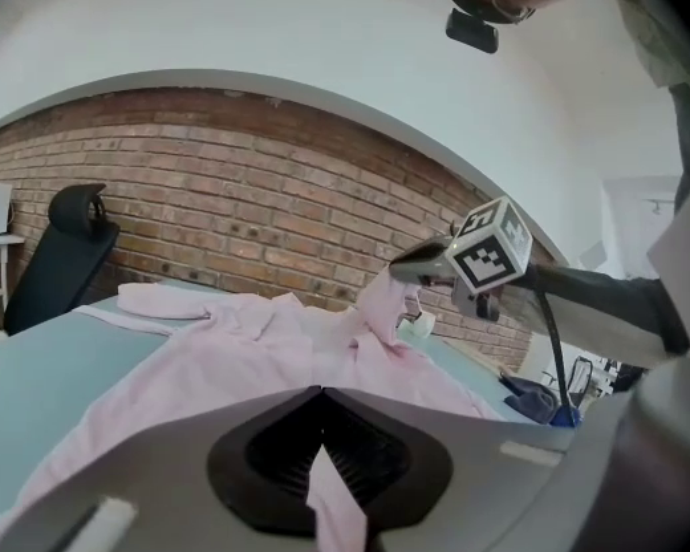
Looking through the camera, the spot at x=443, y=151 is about six hundred forty-four millimetres away.
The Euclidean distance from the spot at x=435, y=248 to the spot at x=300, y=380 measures two hundred sixty-nine millimetres.
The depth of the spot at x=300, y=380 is two hundred fifty millimetres.
